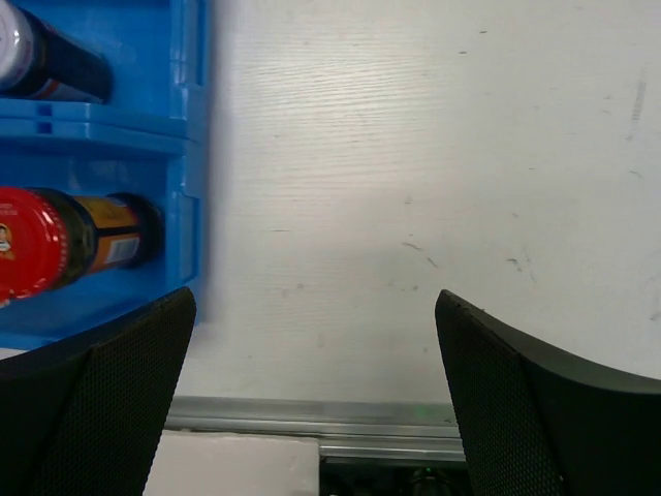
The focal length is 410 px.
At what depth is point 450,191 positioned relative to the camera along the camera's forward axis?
33.5cm

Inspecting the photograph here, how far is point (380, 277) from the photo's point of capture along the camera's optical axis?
1.145 ft

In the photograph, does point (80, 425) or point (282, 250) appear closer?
point (80, 425)

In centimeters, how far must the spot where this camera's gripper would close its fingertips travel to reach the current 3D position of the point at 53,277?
17.3

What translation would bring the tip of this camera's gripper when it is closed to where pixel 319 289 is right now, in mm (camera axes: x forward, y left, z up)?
(206, 3, -15)

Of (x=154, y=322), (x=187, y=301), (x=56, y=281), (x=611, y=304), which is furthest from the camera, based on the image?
(x=611, y=304)

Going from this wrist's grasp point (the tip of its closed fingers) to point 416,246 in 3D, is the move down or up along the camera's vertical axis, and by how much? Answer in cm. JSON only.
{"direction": "up", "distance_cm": 2.3}

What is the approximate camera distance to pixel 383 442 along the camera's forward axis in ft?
1.202

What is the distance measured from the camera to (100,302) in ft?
1.188

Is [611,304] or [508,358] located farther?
[611,304]

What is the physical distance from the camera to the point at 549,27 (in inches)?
12.34

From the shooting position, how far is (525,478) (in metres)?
0.083

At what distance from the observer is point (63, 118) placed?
0.811 feet

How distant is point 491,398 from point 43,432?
0.095 meters

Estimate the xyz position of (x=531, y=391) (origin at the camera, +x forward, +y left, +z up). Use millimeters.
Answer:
(80, -40, -27)

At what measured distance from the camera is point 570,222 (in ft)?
1.077

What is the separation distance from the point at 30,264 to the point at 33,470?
0.198m

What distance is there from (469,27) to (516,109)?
7.5 centimetres

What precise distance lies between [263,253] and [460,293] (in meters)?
0.173

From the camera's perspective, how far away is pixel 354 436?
1.207ft

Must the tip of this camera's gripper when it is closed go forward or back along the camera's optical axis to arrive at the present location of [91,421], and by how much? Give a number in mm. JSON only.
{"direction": "back", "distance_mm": 63}

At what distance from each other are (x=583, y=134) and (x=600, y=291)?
12.9 cm

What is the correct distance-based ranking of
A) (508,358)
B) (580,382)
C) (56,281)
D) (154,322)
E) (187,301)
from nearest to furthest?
(580,382) → (508,358) → (154,322) → (187,301) → (56,281)

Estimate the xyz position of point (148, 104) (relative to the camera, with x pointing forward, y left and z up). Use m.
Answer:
(0.350, 0.159, 0.130)

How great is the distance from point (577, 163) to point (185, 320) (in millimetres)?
323

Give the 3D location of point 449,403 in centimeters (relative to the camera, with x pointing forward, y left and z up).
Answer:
(35.6, -10.5, -13.2)

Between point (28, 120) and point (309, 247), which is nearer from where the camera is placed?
point (28, 120)
